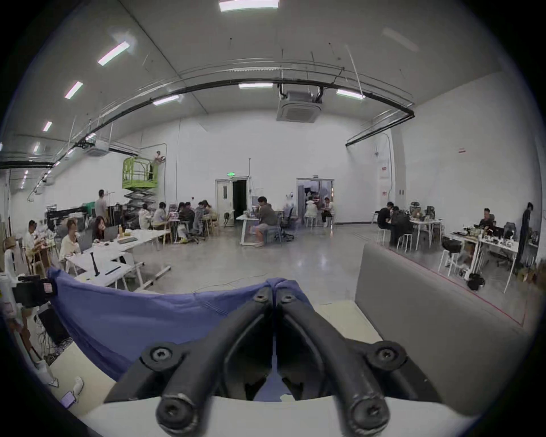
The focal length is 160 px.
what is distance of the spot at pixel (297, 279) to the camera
About 250.1 centimetres from the camera.
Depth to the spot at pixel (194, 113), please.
490.3 centimetres or so.
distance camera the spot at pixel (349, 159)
The depth is 661.3 centimetres.
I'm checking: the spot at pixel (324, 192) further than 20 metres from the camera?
nope
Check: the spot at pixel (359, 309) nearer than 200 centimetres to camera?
yep
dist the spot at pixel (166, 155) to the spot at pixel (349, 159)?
About 860.5 centimetres.
